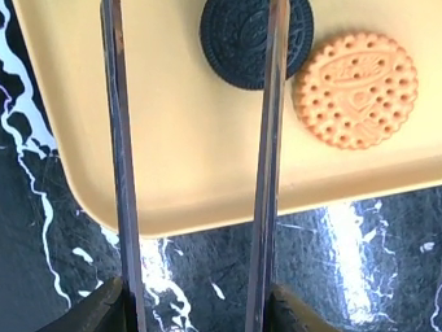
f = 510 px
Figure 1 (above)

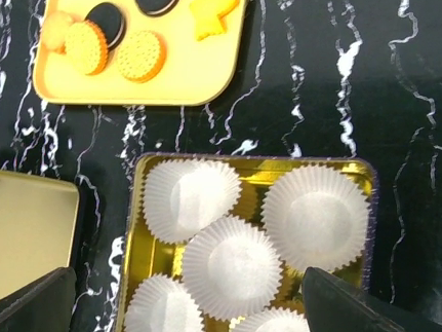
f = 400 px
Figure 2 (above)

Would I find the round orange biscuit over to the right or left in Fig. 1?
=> right
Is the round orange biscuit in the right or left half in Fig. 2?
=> left
